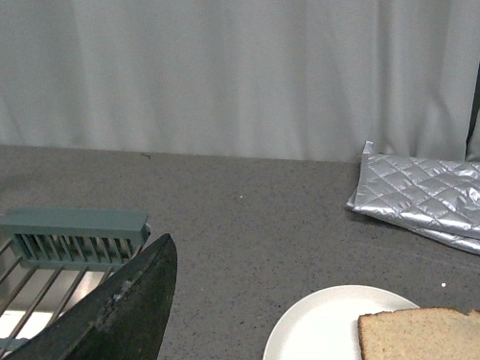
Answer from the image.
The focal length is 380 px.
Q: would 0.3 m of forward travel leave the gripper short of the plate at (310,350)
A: No
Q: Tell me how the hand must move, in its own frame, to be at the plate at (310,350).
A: 0.005 m right, 0.266 m down, 0.154 m forward
